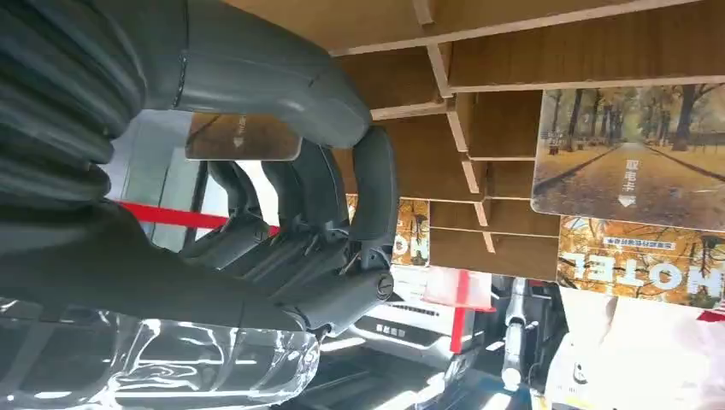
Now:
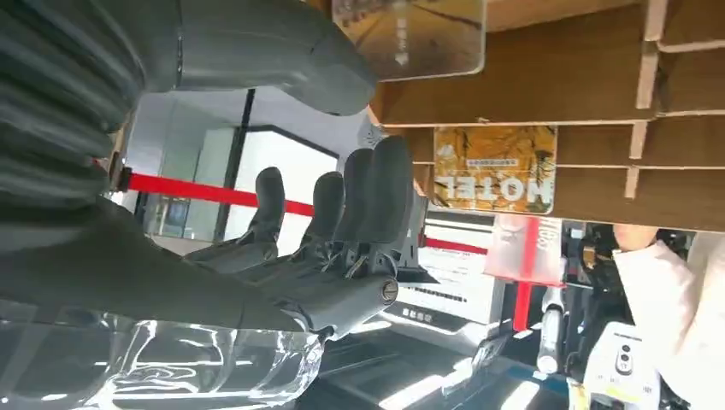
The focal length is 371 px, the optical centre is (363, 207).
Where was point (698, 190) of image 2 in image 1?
[539, 247]
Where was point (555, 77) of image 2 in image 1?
[418, 162]
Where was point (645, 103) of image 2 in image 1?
[474, 190]
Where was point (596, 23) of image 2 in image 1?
[446, 122]
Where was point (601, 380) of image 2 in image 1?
[560, 390]
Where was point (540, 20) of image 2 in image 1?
[407, 116]
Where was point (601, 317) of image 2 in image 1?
[559, 328]
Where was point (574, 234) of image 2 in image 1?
hidden
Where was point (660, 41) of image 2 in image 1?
[468, 152]
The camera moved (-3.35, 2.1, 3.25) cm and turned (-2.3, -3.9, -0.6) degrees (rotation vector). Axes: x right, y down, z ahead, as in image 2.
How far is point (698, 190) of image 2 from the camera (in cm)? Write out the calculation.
Match in image 1: (539, 247)
Lens distortion: small
Corrected for the turn = (539, 247) rotated by (2.3, 3.9, 0.6) degrees = (570, 235)
Parallax in x = 570 - 698 = -128 px
Pixels from centre = 570 - 363 = 207 px
Depth = (focal length × move right - pixels from centre × move ahead) / parallax = (371 × (-3.35) - 207 × 3.25) / (-128) = (-1242.85 - 672.75) / (-128) = -1915.6 / (-128) = 15.0 cm
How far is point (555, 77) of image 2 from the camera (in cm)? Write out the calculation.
Match in image 1: (418, 162)
Lens distortion: small
Corrected for the turn = (418, 162) rotated by (2.3, 3.9, 0.6) degrees = (445, 147)
Parallax in x = 445 - 555 = -110 px
Pixels from centre = 445 - 363 = 82 px
Depth = (focal length × move right - pixels from centre × move ahead) / parallax = (371 × (-3.35) - 82 × 3.25) / (-110) = (-1242.85 - 266.5) / (-110) = -1509.35 / (-110) = 13.7 cm
